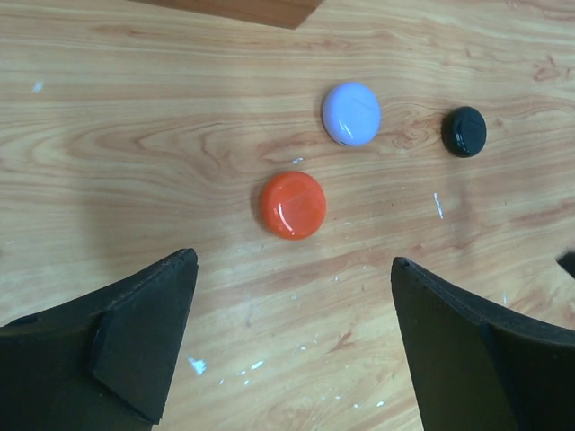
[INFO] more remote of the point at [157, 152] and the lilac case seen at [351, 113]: the lilac case seen at [351, 113]
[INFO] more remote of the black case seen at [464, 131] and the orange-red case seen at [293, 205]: the black case
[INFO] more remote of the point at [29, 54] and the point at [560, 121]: the point at [560, 121]
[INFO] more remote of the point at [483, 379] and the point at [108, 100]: the point at [108, 100]
